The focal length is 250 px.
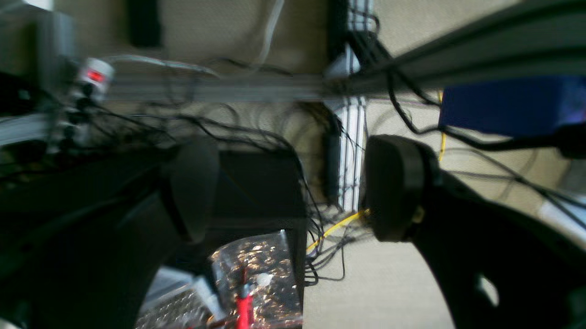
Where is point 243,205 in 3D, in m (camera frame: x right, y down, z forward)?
(-0.074, 0.052, 0.340)

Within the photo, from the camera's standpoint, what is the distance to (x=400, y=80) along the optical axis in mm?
375

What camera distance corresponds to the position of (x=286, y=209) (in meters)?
0.338

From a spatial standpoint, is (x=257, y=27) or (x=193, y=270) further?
(x=257, y=27)

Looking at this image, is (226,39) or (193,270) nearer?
(193,270)

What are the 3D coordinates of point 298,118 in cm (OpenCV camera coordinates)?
(0.1, -12.9, 66.6)

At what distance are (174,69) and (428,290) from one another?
0.952 meters

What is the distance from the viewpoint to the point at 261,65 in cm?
63.2

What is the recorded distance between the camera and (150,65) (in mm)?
631

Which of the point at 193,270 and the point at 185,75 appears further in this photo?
the point at 185,75

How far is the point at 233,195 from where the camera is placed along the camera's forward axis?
1.197 ft

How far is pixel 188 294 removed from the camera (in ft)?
1.024

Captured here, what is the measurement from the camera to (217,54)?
0.626 metres

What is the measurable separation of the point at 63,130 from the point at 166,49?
32.6cm

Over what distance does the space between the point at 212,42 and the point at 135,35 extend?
183mm

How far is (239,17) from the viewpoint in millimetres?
602

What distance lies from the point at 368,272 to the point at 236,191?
545 mm

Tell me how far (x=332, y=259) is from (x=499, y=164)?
1.826 ft

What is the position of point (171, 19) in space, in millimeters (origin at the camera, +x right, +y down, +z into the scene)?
(-310, -363, 602)

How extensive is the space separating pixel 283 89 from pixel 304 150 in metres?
0.170

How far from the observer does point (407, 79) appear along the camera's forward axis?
35.2cm
